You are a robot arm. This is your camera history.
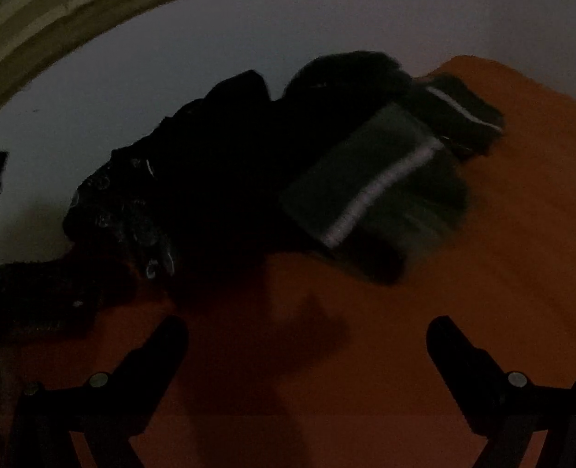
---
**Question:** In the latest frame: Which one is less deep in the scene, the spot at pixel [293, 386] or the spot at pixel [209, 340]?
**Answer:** The spot at pixel [293, 386], it seems.

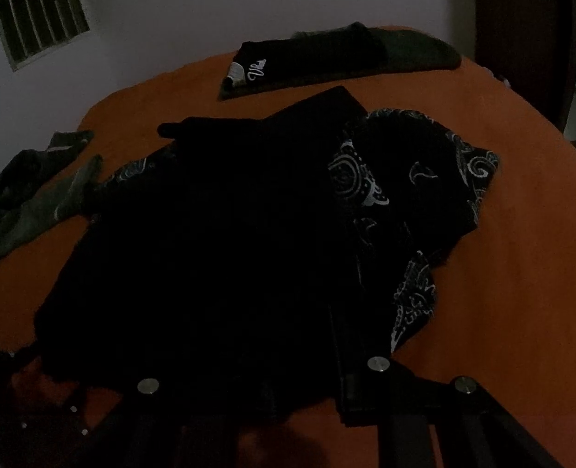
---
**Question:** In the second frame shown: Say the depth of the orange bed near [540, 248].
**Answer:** The camera is 207 millimeters from the orange bed near [540, 248].

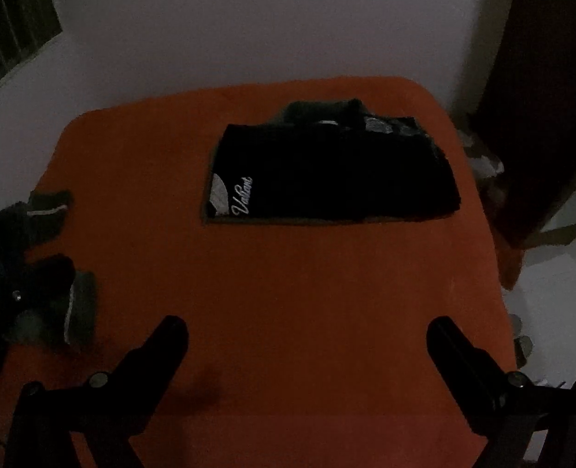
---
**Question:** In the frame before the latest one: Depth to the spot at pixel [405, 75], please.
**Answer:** About 498 millimeters from the camera.

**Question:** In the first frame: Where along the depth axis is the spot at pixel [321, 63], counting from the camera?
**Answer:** Around 514 millimeters.

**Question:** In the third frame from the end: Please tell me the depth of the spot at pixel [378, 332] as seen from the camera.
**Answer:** About 256 millimeters.

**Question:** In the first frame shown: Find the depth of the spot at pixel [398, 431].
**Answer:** The depth is 188 millimeters.

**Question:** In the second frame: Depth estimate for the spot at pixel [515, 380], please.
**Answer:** Somewhere near 145 millimeters.

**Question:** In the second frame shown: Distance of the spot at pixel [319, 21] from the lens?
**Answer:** Somewhere near 933 millimeters.

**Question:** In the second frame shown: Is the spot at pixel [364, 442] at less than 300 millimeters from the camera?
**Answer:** yes

